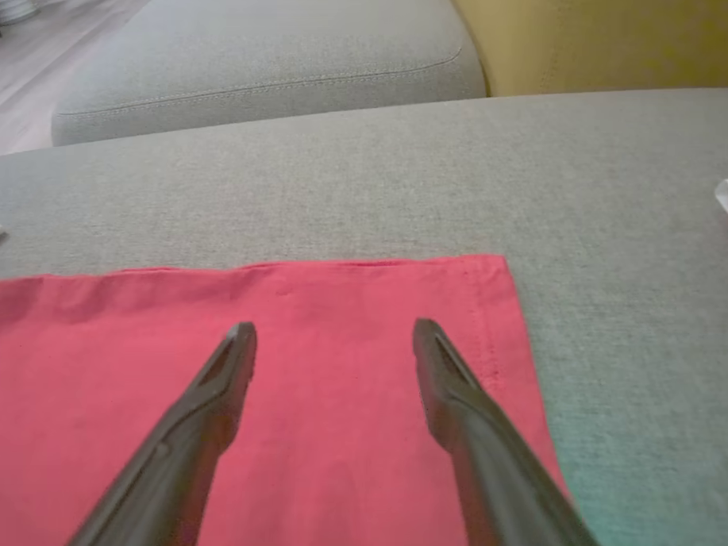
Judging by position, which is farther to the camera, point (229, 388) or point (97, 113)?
point (97, 113)

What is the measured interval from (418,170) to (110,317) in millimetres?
171

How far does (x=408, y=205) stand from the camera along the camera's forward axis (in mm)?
199

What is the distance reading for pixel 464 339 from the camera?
14.3 cm

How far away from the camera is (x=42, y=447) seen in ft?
0.407

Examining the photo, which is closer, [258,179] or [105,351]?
[105,351]

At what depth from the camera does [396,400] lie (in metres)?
0.128

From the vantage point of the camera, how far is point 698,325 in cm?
14.6

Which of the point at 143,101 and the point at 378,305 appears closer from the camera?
the point at 378,305

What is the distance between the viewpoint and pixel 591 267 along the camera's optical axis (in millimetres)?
166

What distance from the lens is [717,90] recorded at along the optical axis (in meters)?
0.302

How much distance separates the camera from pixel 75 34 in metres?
1.991

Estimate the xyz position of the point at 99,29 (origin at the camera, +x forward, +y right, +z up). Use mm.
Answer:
(1981, -1387, 1286)

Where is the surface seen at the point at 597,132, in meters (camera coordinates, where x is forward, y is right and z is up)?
(0.248, 0.138, 0.083)

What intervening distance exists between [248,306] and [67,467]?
8.4 cm

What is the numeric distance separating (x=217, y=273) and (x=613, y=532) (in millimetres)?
162

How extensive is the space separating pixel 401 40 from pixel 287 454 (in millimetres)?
478
